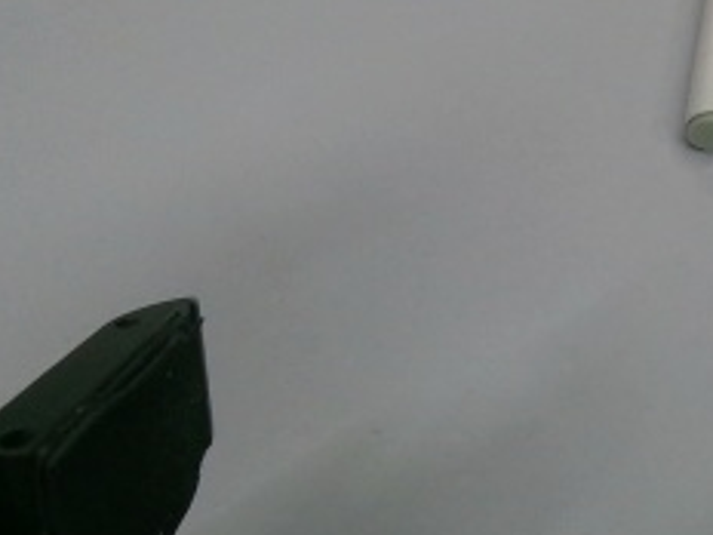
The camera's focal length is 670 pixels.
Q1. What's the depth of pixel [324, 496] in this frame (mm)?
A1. 127 millimeters

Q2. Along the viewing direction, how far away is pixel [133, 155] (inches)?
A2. 7.2 inches

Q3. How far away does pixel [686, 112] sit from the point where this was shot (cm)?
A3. 17.6 centimeters

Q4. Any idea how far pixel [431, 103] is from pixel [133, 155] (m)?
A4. 0.083 meters

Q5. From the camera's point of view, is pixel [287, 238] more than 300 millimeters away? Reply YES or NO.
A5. NO

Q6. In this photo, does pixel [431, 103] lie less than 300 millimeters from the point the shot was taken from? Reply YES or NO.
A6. YES

